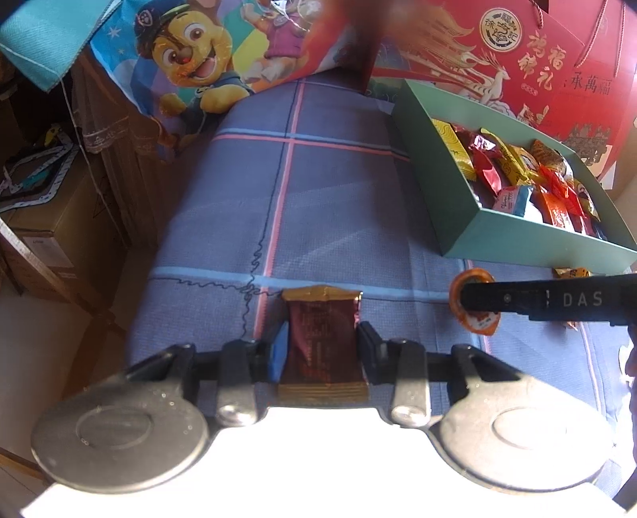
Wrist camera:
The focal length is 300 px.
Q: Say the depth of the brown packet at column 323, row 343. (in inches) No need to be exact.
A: 6 inches
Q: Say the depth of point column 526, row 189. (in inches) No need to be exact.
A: 10 inches
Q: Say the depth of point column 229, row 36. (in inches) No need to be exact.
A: 11 inches
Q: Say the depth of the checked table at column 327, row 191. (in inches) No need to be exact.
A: 10 inches
